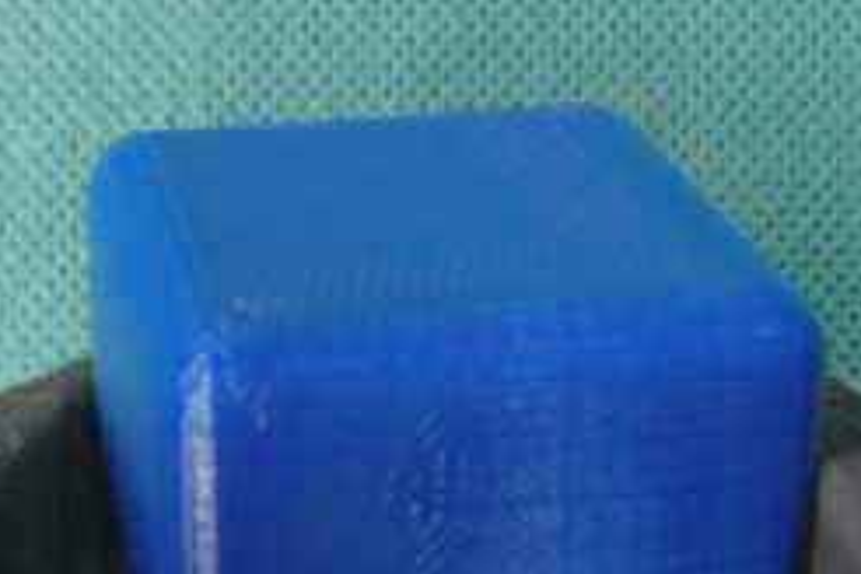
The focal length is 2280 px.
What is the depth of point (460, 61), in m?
0.19
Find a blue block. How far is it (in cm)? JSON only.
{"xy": [446, 512], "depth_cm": 12.7}
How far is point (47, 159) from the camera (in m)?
0.19
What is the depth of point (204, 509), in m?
0.12
